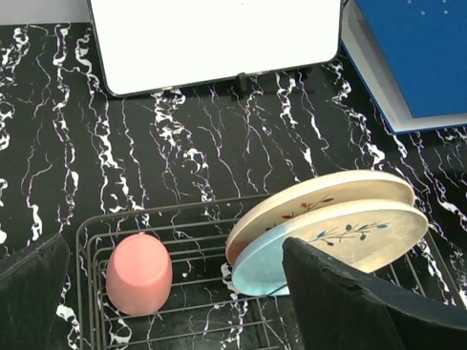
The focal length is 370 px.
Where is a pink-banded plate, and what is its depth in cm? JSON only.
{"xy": [323, 194], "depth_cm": 34.9}
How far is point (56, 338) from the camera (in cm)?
43.9
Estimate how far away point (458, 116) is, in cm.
66.6
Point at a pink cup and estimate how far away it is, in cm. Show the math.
Location: (138, 272)
Edges: (106, 274), (172, 274)
Apparent size = 172 − 106 = 66 px
Real size ≈ 6.6 cm
Distance = focal length × real size ÷ apparent size = 370 × 6.6 ÷ 66 = 37.0 cm
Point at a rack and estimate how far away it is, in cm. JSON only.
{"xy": [203, 334], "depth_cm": 46.1}
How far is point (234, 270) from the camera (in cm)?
38.3
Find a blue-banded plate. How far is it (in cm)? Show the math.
Location: (342, 238)
Edges: (233, 269), (426, 219)
Apparent size = √((426 − 233)² + (269 − 219)²) = 199 px
Real size ≈ 19.2 cm
Distance = focal length × real size ÷ apparent size = 370 × 19.2 ÷ 199 = 35.7 cm
